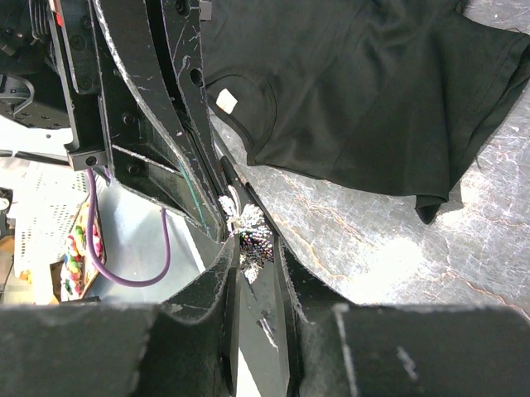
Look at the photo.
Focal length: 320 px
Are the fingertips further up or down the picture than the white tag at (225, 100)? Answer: In the picture, the fingertips appear further down.
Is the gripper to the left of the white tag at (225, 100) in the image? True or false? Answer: false
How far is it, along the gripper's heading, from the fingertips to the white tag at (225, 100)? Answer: I'd say 318 mm.
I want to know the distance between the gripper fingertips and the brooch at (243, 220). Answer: Looks like 14 mm.
